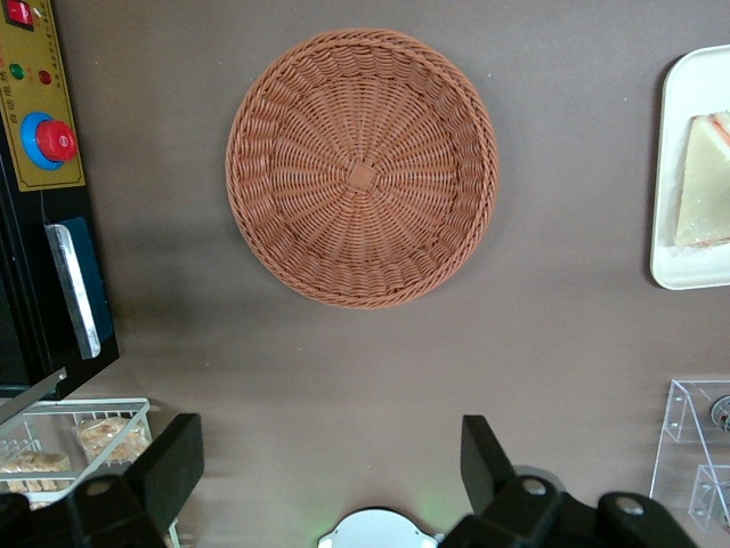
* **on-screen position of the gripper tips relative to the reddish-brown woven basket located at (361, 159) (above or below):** Below.
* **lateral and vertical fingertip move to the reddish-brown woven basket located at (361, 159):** 0.6 cm right and 13.1 cm up.
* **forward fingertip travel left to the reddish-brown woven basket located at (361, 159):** 36.8 cm.
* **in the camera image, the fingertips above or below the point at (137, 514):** Above.
